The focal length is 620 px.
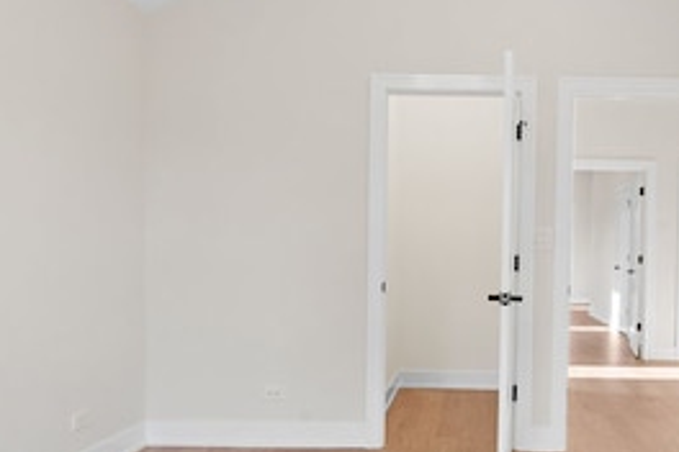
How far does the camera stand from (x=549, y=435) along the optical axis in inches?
133

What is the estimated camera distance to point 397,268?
502 cm

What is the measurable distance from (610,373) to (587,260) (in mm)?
6108

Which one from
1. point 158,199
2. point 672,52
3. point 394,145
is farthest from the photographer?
point 394,145

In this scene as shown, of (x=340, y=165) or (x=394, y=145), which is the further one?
(x=394, y=145)

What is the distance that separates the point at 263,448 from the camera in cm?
371

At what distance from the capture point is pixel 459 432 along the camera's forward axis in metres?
3.87

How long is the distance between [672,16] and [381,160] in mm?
1867

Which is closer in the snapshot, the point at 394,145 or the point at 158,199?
the point at 158,199

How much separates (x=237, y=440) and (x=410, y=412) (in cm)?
128

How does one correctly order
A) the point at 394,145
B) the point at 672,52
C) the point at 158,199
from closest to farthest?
the point at 672,52 < the point at 158,199 < the point at 394,145

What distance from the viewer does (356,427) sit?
3629 mm

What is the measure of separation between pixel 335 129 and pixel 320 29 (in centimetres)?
59

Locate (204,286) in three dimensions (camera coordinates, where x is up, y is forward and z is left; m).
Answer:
(-0.37, 3.85, 0.72)

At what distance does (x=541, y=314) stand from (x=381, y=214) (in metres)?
1.10

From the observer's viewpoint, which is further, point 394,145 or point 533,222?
point 394,145

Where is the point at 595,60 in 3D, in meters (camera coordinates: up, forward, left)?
(0.96, 3.38, -1.50)

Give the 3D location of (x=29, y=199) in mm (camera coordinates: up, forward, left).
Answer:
(104, 3092, 1289)

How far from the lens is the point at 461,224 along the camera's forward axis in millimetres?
5351

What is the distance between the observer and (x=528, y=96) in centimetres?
341

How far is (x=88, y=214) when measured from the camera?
11.4 feet

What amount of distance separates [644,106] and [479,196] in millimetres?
2463

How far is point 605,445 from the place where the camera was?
344 centimetres
